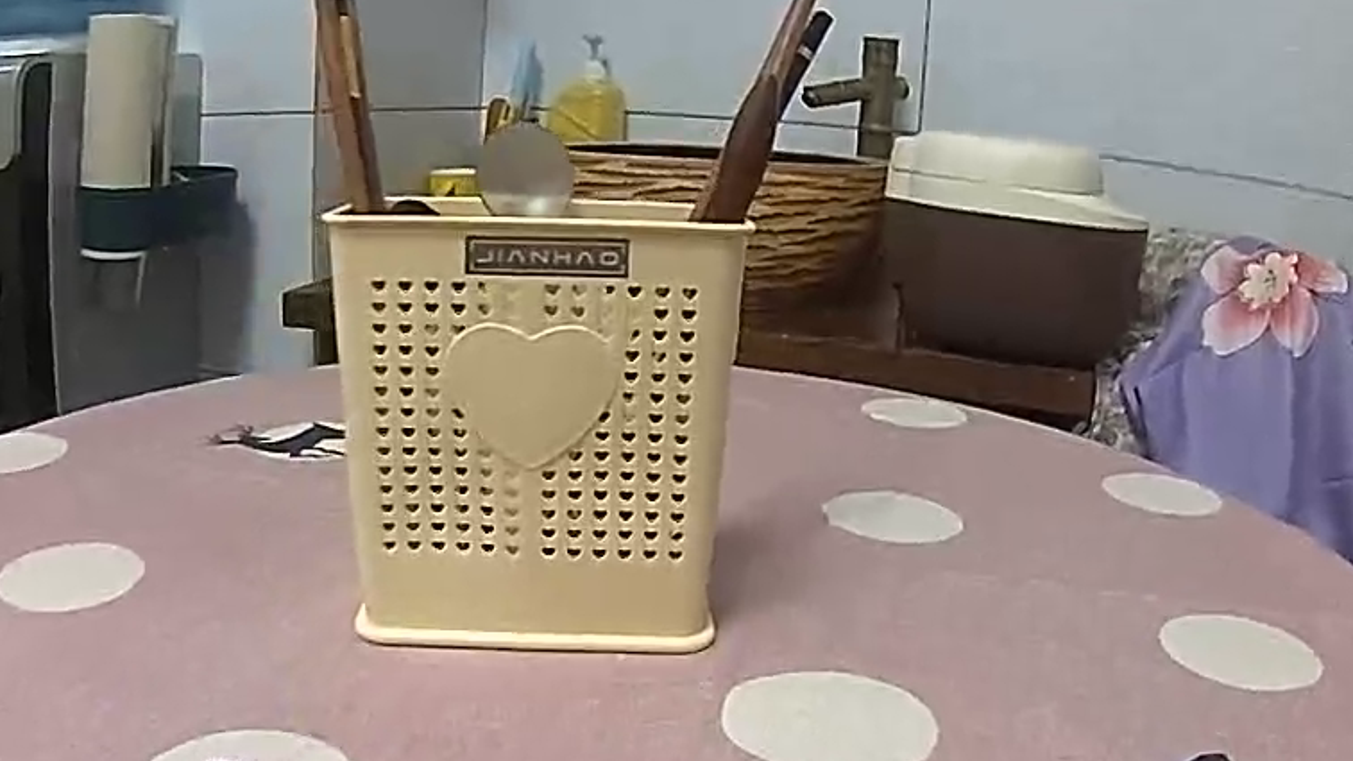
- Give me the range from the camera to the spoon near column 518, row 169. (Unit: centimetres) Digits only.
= 38.1
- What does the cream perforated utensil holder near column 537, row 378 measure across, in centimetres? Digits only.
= 12.8
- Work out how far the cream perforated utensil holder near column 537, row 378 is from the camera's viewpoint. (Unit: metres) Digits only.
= 0.355
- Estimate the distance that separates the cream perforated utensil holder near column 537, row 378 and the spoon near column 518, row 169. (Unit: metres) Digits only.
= 0.083
